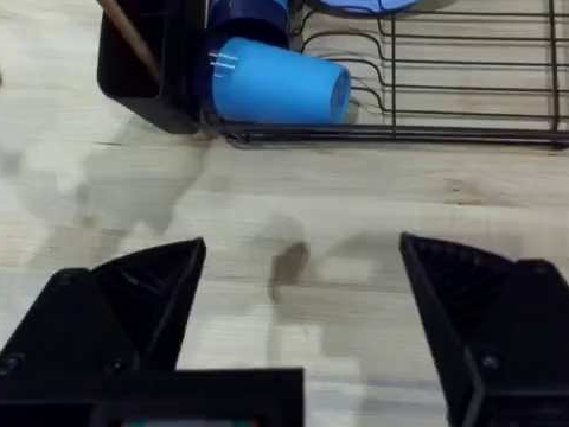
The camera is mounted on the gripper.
the light-blue plastic cup at (280, 87) width (real): 6 centimeters.
the light-blue plastic cup at (280, 87) long side: 12 centimeters.
lens-to-light-blue plastic cup at (280, 87) distance: 35 centimeters.
